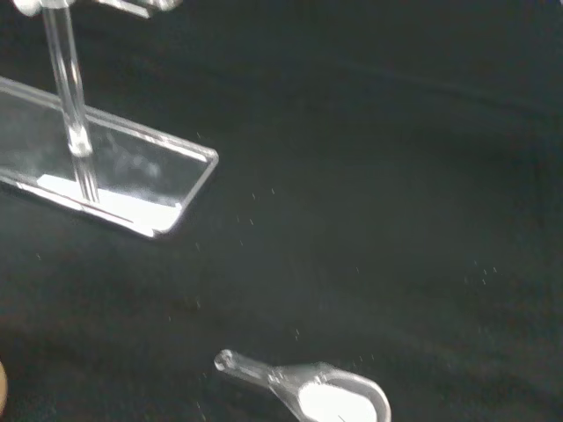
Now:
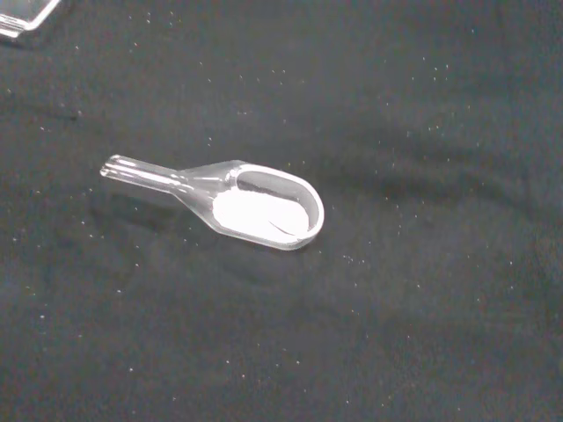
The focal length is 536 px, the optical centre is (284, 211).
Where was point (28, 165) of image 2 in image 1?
[159, 351]
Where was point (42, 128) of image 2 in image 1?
[170, 318]
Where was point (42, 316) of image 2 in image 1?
out of view
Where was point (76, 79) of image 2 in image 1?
[195, 273]
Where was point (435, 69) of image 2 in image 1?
[484, 271]
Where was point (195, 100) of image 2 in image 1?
[286, 295]
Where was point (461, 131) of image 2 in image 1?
[506, 333]
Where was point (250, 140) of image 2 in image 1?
[329, 333]
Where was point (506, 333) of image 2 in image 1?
out of view
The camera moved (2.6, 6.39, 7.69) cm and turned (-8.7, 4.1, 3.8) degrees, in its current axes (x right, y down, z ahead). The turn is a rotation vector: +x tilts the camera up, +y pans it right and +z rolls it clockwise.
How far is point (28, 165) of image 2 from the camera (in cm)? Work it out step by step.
In image 1: (159, 351)
Lens distortion: small
With the camera's turn undone = (159, 351) rotated by (8.7, -4.1, -3.8) degrees = (129, 278)
Shift in y = 278 - 165 = 113 px
Pixels from centre = 278 - 211 = 67 px
Depth = (focal length · move down - pixels from centre · move ahead) / shift = (536 · 6.39 - 67 · 7.69) / 113 = (3425.04 - 515.23) / 113 = 2909.81 / 113 = 25.8 cm
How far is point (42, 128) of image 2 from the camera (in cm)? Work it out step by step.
In image 1: (170, 318)
Lens distortion: small
With the camera's turn undone = (170, 318) rotated by (8.7, -4.1, -3.8) degrees = (137, 245)
Shift in y = 245 - 128 = 117 px
Pixels from centre = 245 - 211 = 34 px
Depth = (focal length · move down - pixels from centre · move ahead) / shift = (536 · 6.39 - 34 · 7.69) / 117 = (3425.04 - 261.46) / 117 = 3163.58 / 117 = 27.0 cm
